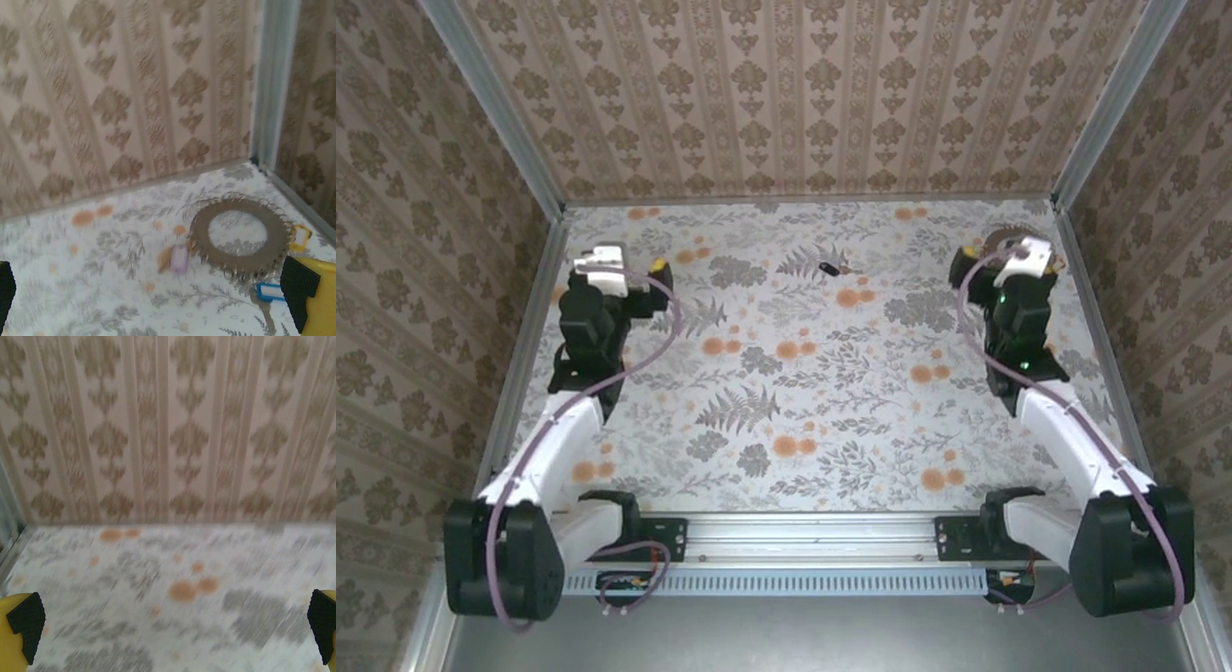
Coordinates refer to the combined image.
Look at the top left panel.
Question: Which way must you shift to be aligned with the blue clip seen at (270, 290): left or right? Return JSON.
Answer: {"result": "right"}

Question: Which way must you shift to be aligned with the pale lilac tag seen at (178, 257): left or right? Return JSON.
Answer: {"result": "right"}

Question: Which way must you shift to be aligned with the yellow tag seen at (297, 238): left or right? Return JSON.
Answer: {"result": "right"}

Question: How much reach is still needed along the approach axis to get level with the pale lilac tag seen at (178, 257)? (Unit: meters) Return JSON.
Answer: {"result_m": 0.227}

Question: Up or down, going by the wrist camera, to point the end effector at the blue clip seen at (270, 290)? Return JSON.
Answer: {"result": "down"}

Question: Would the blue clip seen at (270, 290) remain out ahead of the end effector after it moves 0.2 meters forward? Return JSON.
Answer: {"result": false}

